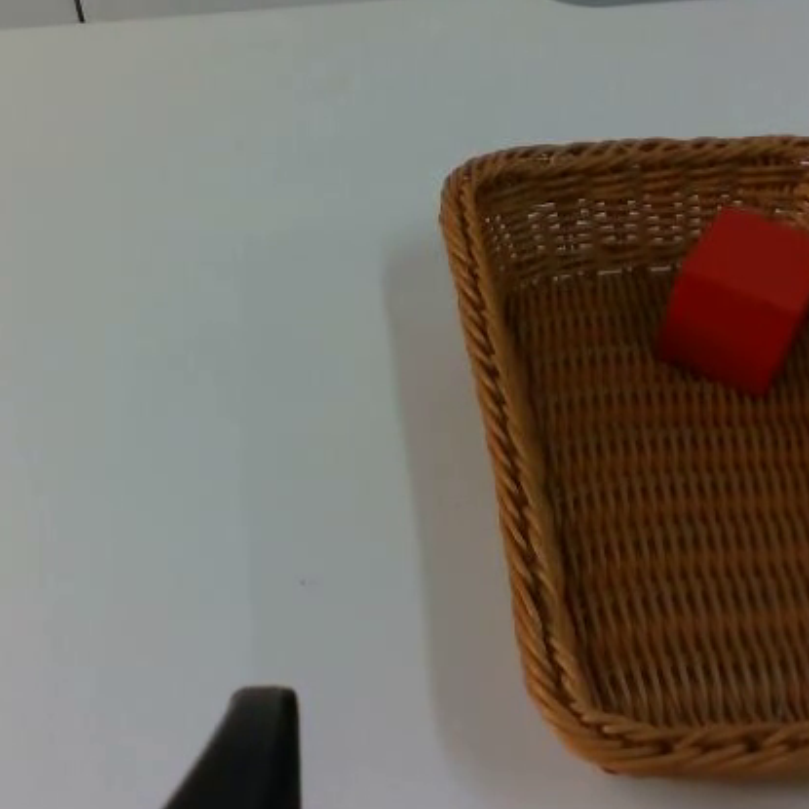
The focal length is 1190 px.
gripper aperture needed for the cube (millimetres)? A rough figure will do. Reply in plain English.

Something like 50 millimeters.

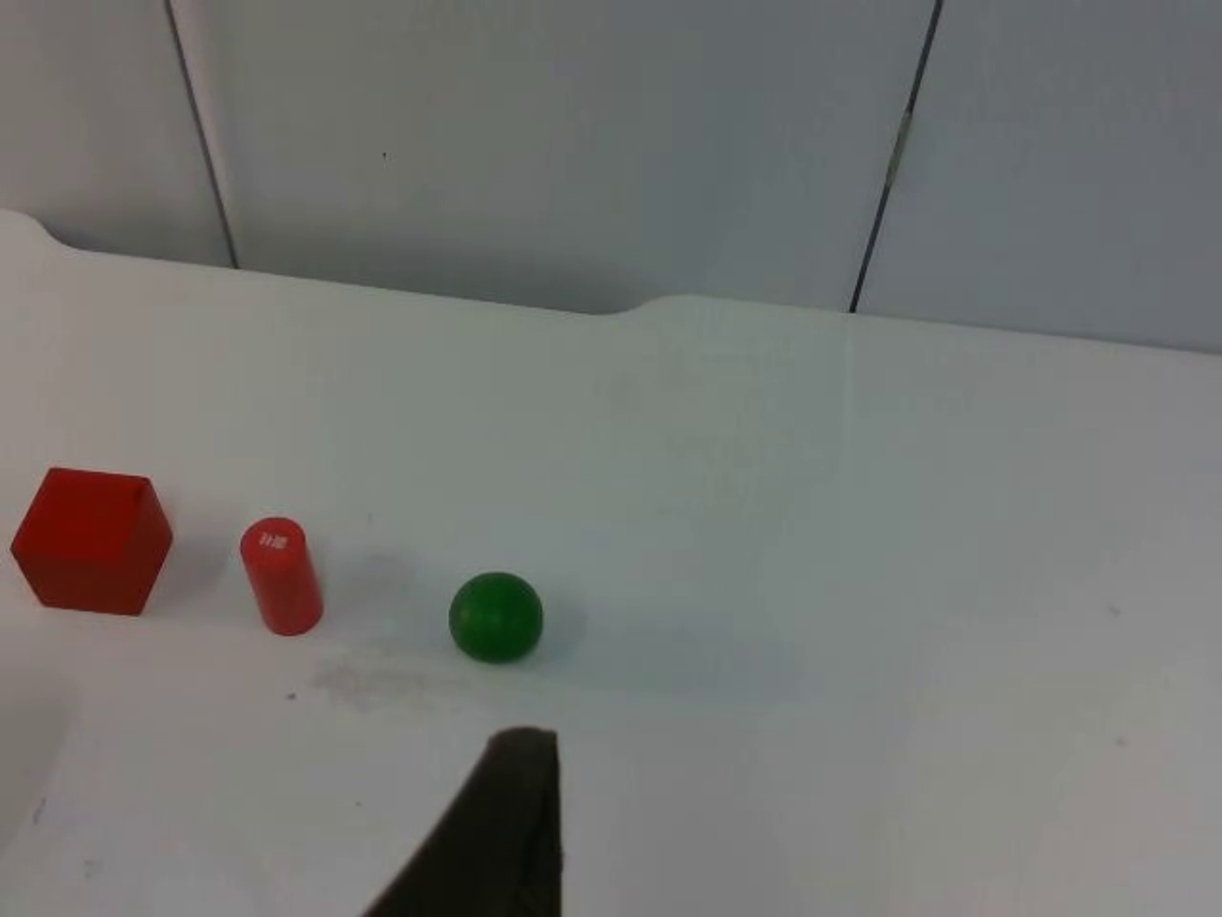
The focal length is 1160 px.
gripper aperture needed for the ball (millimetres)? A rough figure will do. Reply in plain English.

Something like 43 millimeters.

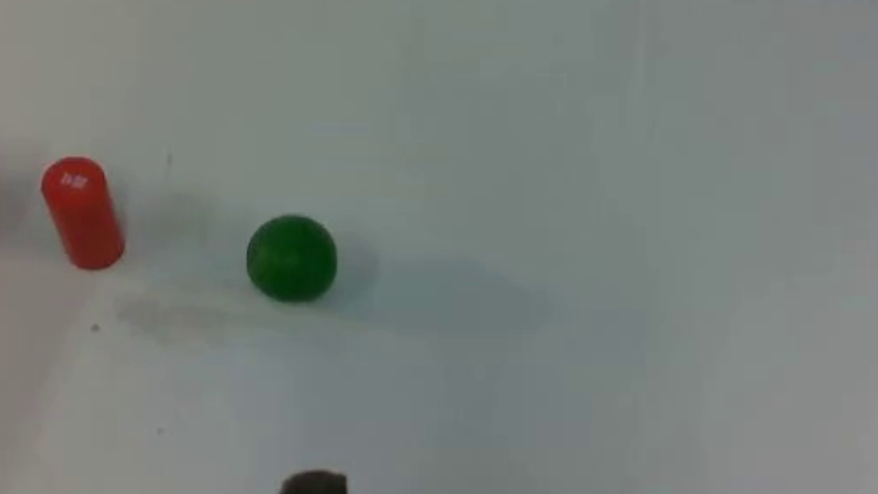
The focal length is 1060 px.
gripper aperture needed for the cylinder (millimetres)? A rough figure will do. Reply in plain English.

Something like 28 millimeters.

